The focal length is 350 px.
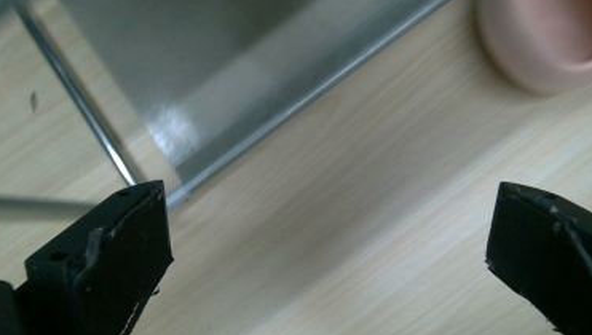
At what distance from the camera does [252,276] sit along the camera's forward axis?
0.242 m

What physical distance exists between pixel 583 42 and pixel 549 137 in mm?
63

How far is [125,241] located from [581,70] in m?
0.255

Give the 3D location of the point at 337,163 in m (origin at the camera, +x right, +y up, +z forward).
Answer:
(0.030, 0.003, 0.248)

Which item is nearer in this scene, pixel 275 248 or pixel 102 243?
pixel 102 243

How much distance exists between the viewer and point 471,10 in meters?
0.255

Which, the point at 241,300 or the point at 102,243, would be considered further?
the point at 241,300

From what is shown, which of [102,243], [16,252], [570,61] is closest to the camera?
[102,243]

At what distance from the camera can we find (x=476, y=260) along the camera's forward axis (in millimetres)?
231

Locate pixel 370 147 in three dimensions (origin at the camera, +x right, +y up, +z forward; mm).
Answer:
(54, 14, 248)

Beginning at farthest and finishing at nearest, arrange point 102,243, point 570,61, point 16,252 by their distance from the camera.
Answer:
point 16,252, point 570,61, point 102,243

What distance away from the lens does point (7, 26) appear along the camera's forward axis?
0.906 ft

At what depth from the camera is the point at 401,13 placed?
257mm

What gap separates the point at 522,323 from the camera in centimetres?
22.4

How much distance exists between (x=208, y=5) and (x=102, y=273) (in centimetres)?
25.0

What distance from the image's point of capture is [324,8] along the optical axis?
26.1cm

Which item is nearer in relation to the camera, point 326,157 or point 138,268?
point 138,268

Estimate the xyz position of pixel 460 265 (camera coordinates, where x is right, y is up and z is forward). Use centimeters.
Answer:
(11.1, -6.7, 23.2)

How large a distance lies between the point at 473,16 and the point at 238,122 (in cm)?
18.8

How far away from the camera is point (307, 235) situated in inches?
9.58

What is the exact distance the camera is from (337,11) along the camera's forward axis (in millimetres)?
260

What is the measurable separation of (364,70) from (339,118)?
0.040 metres

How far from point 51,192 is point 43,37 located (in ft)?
0.402
